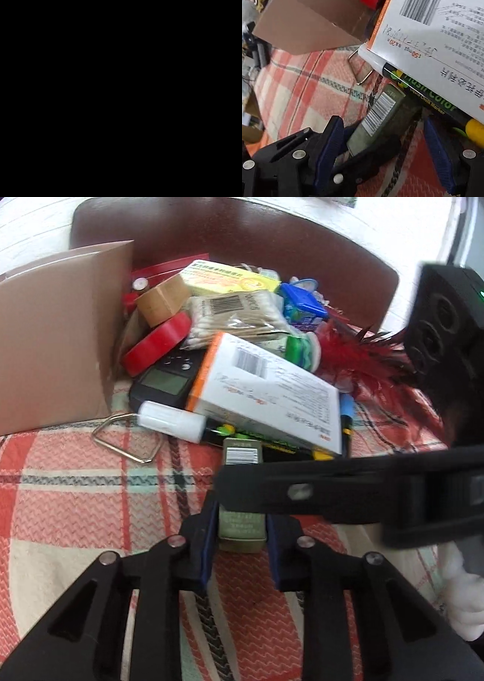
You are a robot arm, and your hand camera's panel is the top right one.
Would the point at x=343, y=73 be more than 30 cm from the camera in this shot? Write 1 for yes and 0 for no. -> 0
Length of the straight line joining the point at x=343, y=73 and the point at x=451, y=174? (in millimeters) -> Approximately 168 mm.
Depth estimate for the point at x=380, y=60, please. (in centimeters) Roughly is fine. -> Approximately 14 cm.
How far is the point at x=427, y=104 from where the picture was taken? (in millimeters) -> Approximately 111 mm.
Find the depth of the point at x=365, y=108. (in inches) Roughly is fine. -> Approximately 7 in.
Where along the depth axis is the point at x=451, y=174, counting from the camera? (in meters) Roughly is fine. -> Approximately 0.07 m.
